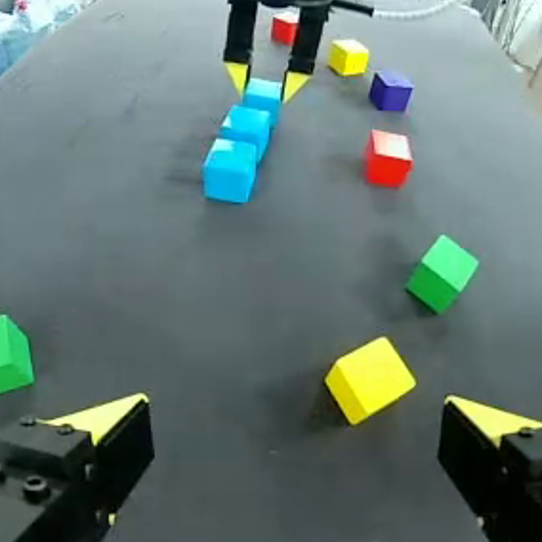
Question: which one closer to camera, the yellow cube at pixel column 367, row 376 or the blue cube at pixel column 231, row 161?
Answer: yellow cube

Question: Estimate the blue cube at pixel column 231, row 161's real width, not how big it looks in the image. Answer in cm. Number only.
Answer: 4

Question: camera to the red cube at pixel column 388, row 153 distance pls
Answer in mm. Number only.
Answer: 283

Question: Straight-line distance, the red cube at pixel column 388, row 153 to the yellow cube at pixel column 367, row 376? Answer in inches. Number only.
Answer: 7

